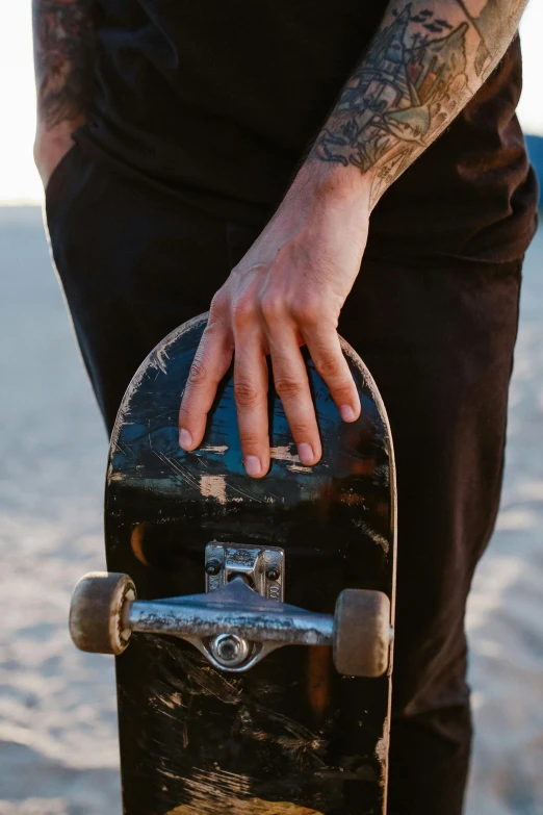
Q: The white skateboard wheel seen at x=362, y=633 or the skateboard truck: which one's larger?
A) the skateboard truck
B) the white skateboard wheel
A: A
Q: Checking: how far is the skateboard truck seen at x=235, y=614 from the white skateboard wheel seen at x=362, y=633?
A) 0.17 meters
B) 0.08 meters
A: B
